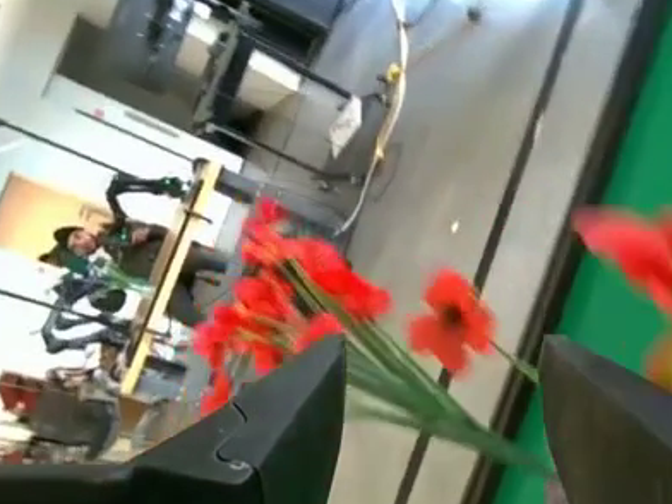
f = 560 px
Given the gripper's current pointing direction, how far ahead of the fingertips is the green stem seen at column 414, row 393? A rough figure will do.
The forward distance from the fingertips along the gripper's pointing direction to the green stem seen at column 414, row 393 is 7 inches.
